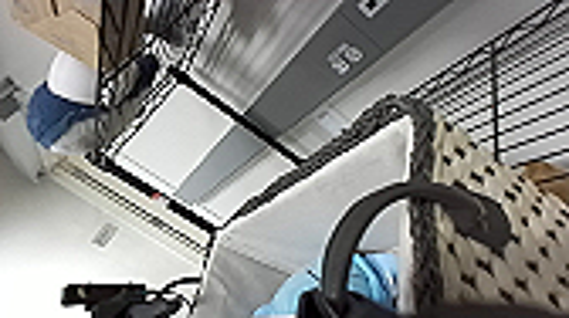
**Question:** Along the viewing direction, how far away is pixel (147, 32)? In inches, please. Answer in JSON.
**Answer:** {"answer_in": 20}

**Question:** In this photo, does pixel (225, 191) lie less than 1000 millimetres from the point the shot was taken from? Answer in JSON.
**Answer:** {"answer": false}

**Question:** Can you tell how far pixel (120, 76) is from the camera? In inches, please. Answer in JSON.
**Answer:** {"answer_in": 18}

